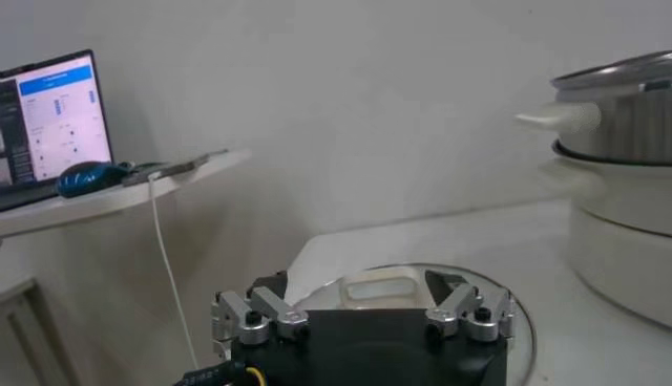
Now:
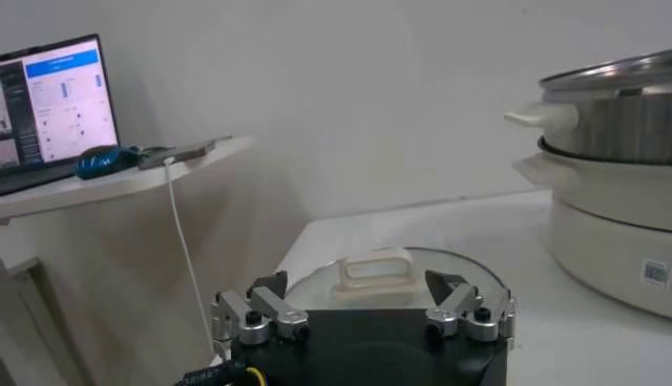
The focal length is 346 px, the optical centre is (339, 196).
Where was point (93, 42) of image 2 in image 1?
[87, 58]
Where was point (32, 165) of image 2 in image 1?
[23, 184]
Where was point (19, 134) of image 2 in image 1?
[12, 153]
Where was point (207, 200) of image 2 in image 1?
[205, 217]
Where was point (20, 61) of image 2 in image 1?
[14, 79]
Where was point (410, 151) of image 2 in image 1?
[413, 161]
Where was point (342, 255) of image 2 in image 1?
[344, 273]
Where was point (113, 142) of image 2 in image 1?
[107, 158]
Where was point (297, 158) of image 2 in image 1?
[297, 171]
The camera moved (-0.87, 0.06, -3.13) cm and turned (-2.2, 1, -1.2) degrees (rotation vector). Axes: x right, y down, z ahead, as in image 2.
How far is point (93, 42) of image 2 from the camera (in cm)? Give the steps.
Match in image 1: (87, 58)
Lens distortion: small
Corrected for the turn = (87, 58) rotated by (2.2, -1, 1.2) degrees = (76, 35)
Shift in x = 76 - 93 = -17 px
Pixels from centre = 76 - 339 = -263 px
Depth = (focal length × move right - pixels from centre × move ahead) / shift = (346 × (-0.87) - (-263) × (-3.13)) / (-17) = (-301.02 - 823.19) / (-17) = -1124.21 / (-17) = 66.1 cm
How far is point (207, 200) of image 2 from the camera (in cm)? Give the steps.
Match in image 1: (205, 217)
Lens distortion: small
Corrected for the turn = (205, 217) rotated by (2.2, -1, 1.2) degrees = (198, 201)
Shift in x = 198 - 207 = -9 px, too small to triangulate
Estimated depth ≈ 81.6 cm
